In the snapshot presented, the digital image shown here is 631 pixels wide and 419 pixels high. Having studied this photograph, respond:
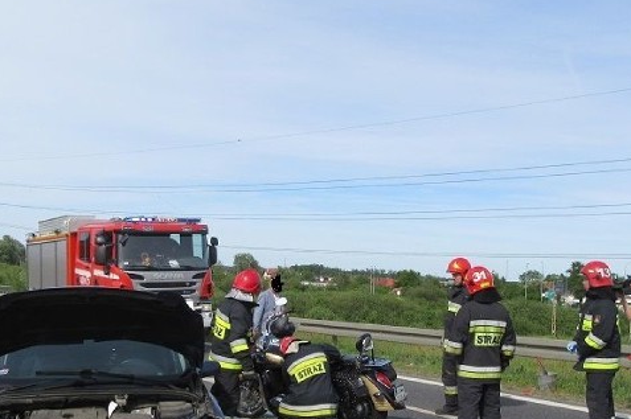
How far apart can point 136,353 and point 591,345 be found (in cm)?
460

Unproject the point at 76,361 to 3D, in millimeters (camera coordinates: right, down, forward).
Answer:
(-1635, 1039, 5808)

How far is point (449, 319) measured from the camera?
10535mm

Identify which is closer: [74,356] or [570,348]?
[74,356]

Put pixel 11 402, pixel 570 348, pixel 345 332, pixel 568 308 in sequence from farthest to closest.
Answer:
pixel 568 308, pixel 345 332, pixel 570 348, pixel 11 402

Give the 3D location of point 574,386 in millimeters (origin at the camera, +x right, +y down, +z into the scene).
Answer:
(3883, 2660, 12832)

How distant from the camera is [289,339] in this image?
28.1ft

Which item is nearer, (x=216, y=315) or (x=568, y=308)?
(x=216, y=315)

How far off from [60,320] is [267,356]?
10.3 feet

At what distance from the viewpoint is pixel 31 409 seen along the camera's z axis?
17.5ft

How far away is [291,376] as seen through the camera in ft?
27.0

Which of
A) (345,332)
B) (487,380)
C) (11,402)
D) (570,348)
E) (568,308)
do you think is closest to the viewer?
(11,402)

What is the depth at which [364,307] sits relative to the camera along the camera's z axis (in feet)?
134

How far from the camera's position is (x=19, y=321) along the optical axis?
5.71 m

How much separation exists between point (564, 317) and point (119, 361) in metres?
32.6

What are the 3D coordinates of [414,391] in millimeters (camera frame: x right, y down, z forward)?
(1452, 2674, 12494)

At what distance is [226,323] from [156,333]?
210 centimetres

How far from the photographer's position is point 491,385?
7.72 m

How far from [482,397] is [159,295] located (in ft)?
11.3

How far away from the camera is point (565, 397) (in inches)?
476

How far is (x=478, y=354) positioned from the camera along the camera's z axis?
7.71m

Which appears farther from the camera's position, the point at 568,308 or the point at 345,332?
the point at 568,308

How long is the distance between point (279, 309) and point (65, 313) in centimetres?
406
